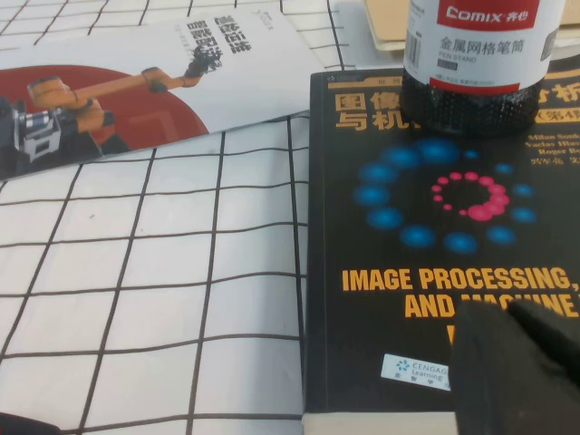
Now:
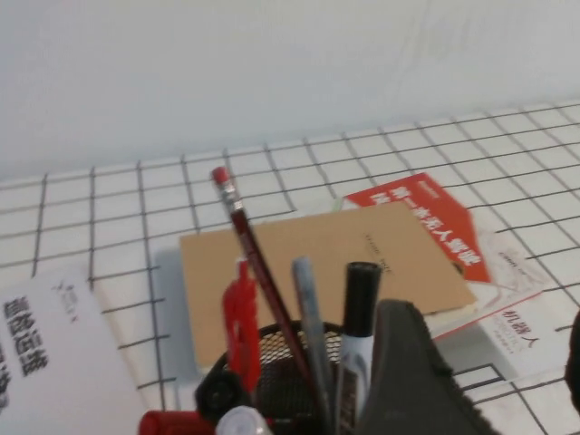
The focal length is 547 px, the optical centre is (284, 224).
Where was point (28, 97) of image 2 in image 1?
out of view
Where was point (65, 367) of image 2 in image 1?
[265, 50]
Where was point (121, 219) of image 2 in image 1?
out of view
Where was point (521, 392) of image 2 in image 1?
out of view
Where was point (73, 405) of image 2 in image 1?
[272, 68]
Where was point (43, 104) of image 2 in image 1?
out of view
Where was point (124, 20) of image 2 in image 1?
out of view
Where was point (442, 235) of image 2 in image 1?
out of view
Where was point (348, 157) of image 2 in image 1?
out of view
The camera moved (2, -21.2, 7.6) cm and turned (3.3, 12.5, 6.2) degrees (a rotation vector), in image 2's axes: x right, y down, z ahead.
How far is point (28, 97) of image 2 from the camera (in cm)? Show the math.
In image 1: out of view, so can't triangulate
Depth by eye ≈ 51.8 cm
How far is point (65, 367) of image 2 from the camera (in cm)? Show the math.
In image 1: (265, 50)
Lens distortion: small
Corrected for the turn = (265, 50) rotated by (-3.3, -12.5, -6.2) degrees = (127, 88)
Shift in y = 88 - 367 = -279 px
Pixels from centre = 88 - 224 = -136 px
Depth = (focal length * move down - pixels from centre * move ahead) / shift = (547 * (-21.2) - (-136) * 7.6) / (-279) = (-11596.4 - (-1033.6)) / (-279) = -10562.8 / (-279) = 37.9 cm
